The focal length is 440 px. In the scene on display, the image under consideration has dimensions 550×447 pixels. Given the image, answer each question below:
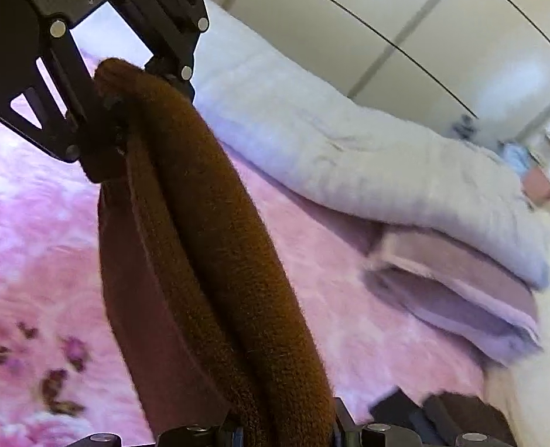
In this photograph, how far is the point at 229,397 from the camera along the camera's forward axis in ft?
0.337

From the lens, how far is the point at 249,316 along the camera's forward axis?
108mm

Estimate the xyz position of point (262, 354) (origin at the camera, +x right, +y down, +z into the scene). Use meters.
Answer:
(-0.003, 0.032, 0.105)

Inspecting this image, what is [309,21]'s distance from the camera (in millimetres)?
2111

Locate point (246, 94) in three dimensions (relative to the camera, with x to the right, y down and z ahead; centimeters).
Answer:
(-8.0, -36.4, 119.1)

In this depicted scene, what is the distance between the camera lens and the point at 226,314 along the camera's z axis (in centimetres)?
10.9

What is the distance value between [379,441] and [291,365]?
2.9 cm

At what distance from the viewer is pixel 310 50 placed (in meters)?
2.183

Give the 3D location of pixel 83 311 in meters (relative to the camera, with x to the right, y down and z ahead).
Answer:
(-0.287, 0.122, 0.599)

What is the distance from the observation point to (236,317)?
0.108 metres

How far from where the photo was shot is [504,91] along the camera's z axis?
6.291ft

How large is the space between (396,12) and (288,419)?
2233mm

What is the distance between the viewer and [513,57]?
5.976 feet

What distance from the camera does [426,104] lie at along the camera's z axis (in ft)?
6.906
